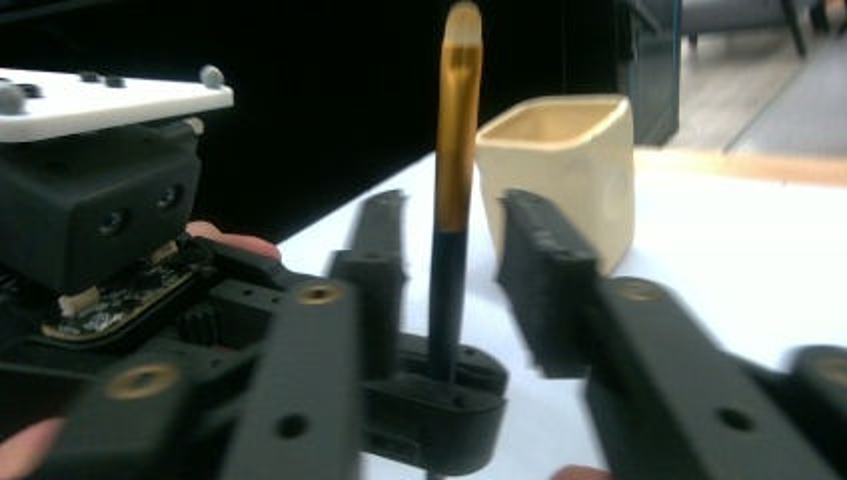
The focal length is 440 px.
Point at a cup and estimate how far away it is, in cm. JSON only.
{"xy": [562, 167], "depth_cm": 24.5}
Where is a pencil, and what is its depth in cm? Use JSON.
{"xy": [462, 29], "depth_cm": 7.4}
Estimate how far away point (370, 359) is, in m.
0.087
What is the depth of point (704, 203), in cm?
35.1
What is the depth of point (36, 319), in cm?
10.8
